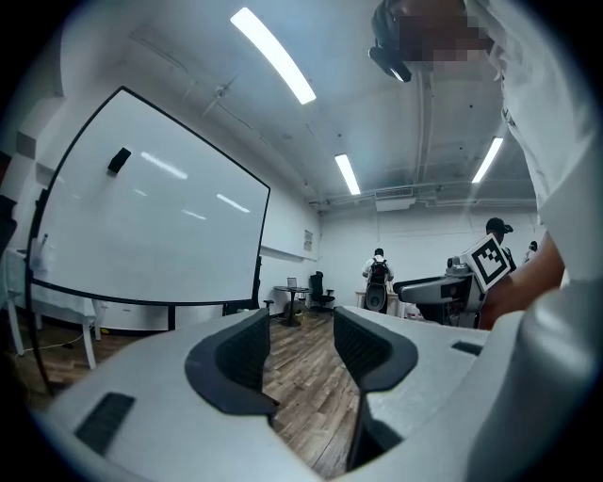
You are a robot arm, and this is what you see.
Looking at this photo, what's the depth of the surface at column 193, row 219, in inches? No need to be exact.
I'd say 25 inches.
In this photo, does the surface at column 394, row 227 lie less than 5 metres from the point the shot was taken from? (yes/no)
Yes
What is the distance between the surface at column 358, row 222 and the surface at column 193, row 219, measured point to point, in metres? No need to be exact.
Roughly 4.32 metres.
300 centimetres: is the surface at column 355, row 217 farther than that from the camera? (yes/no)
Yes
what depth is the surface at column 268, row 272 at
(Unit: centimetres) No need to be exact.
289 centimetres.
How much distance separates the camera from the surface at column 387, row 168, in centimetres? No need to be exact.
Maybe 285 centimetres.
